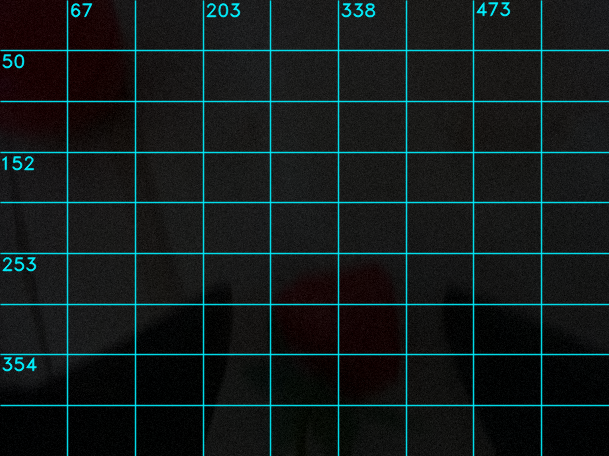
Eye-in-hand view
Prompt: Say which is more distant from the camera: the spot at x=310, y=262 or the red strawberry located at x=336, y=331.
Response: the spot at x=310, y=262

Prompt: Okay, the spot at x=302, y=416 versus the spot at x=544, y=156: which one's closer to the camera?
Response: the spot at x=302, y=416

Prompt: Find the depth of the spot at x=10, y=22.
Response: 97 mm

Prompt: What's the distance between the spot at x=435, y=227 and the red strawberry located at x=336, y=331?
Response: 48 mm

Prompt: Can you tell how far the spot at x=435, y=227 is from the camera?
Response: 115 mm

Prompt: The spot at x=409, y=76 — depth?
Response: 127 mm

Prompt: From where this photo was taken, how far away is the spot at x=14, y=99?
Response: 104 mm

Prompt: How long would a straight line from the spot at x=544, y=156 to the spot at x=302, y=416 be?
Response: 97 mm

